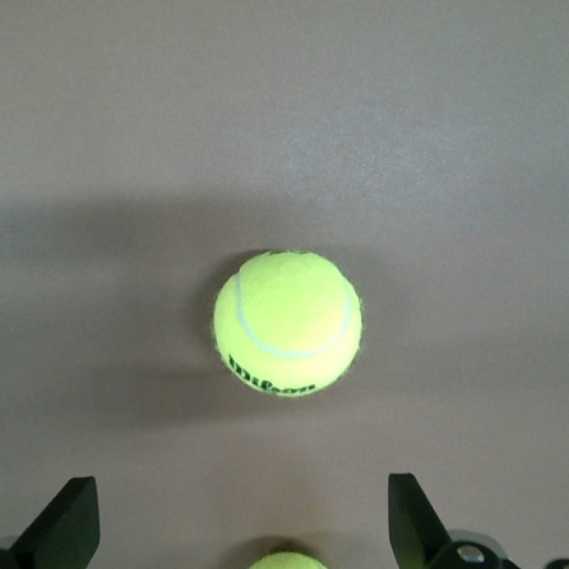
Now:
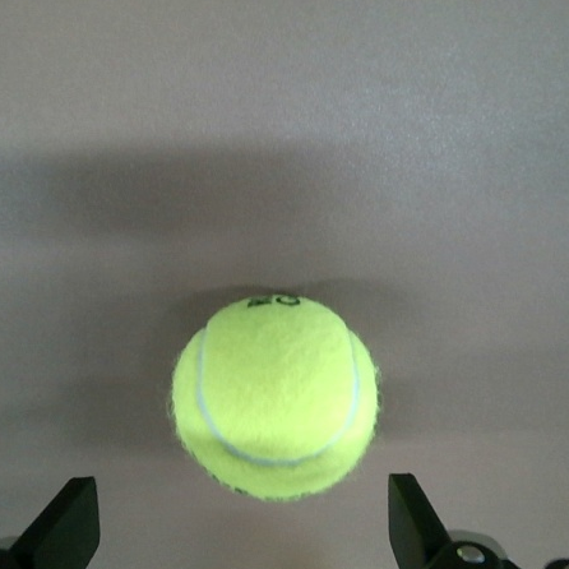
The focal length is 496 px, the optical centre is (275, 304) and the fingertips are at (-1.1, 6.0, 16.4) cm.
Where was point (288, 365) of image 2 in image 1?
[302, 287]
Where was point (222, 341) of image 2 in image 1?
[255, 274]
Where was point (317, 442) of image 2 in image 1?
[322, 340]
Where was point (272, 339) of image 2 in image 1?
[291, 272]
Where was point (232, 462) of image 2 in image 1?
[262, 357]
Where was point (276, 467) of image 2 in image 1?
[294, 359]
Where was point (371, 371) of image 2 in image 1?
[357, 302]
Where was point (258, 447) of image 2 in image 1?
[282, 344]
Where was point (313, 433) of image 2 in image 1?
[320, 334]
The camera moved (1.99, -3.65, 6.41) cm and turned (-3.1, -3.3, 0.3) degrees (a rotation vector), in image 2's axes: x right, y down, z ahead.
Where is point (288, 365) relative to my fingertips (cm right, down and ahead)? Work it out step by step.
Same point in image 1: (302, 287)
Lens distortion: small
Without the rotation = (302, 287) rotated by (3.1, 3.3, -0.3) degrees = (331, 260)
Parallax in y = 260 - 365 = -105 px
Pixels from centre = 260 - 304 = -44 px
Depth = (focal length · move down - pixels from centre · move ahead) / parallax = (496 · (-3.65) - (-44) · 6.41) / (-105) = (-1810.4 - (-282.04)) / (-105) = -1528.36 / (-105) = 14.6 cm
Right of the camera = (x - centre x) · depth / focal length = (288 - 275) · 14.6 / 496 = 0.4 cm
Down from the camera = (y - centre y) · depth / focal length = (365 - 304) · 14.6 / 496 = 1.8 cm
Offset = (right, down, depth) - fingertips = (0.4, 1.8, 14.6) - (-1.1, 6.0, 16.4) = (1.5, -4.2, -1.8) cm
Would the fingertips close on that exact spot? no
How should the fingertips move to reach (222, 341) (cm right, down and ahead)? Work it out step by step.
Same point in image 1: (255, 274)
Lens distortion: small
Without the rotation = (255, 274) rotated by (3.1, 3.3, -0.3) degrees = (283, 247)
Parallax in y = 247 - 341 = -94 px
Pixels from centre = 247 - 304 = -57 px
Depth = (focal length · move down - pixels from centre · move ahead) / parallax = (496 · (-3.65) - (-57) · 6.41) / (-94) = (-1810.4 - (-365.37)) / (-94) = -1445.03 / (-94) = 15.4 cm
Right of the camera = (x - centre x) · depth / focal length = (222 - 275) · 15.4 / 496 = -1.6 cm
Down from the camera = (y - centre y) · depth / focal length = (341 - 304) · 15.4 / 496 = 1.1 cm
Offset = (right, down, depth) - fingertips = (-1.6, 1.1, 15.4) - (-1.1, 6.0, 16.4) = (-0.5, -4.9, -1.0) cm
Would the fingertips close on that exact spot? no
